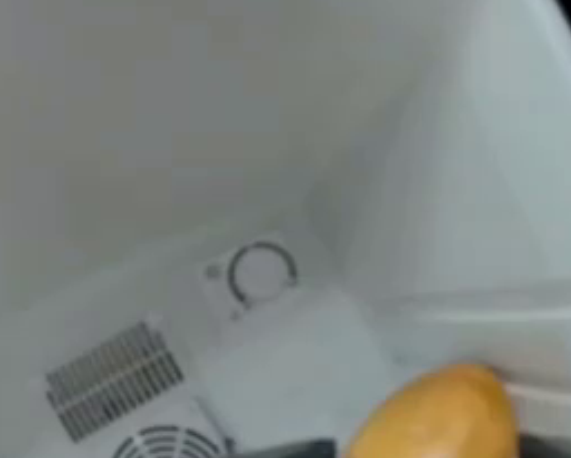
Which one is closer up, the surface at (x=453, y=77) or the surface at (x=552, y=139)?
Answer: The surface at (x=552, y=139).
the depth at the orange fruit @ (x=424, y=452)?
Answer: 3.0 inches.
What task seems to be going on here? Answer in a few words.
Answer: Moving food inside a fridge
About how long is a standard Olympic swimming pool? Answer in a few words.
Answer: 50 metres long
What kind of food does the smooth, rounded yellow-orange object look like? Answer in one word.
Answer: Fruit
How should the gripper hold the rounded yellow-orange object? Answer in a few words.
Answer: Gently, without squeezing hard
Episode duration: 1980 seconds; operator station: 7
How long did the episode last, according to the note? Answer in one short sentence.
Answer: The episode lasted 1980 seconds.
